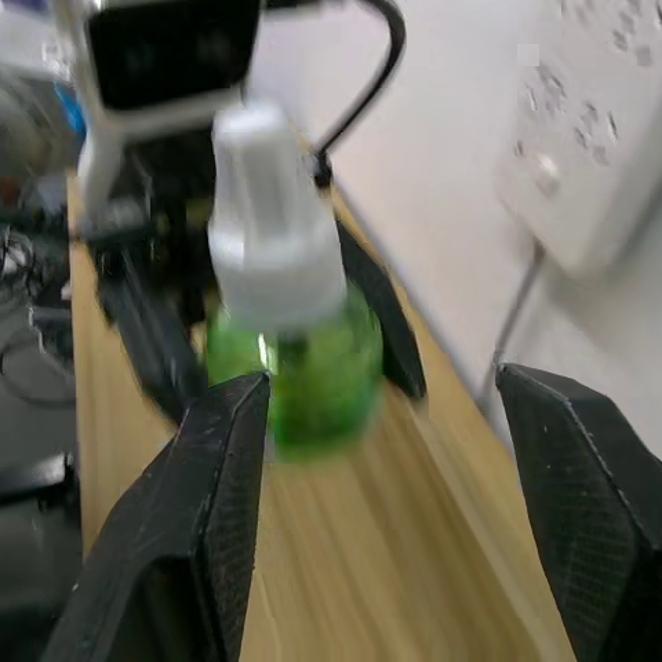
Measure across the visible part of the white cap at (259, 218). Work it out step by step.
Real span ≈ 2.7 cm
Edge pixels: (209, 229), (330, 205)
Span in pixels = √((330 − 209)² + (229 − 205)²) = 123 px
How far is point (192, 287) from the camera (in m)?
0.158
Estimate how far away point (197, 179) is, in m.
0.161
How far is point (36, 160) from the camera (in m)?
0.237
